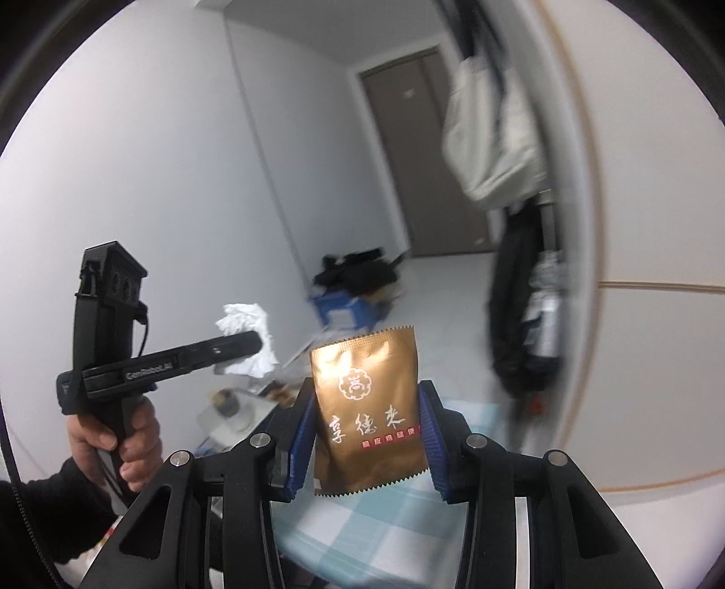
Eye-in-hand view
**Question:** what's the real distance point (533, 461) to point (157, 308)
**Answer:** about 117.3 cm

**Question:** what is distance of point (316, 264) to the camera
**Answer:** about 162.7 cm

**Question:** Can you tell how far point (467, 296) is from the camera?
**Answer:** about 169.1 cm

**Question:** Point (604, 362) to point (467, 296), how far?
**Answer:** about 145.2 cm

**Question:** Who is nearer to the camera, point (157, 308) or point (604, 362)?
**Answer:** point (604, 362)

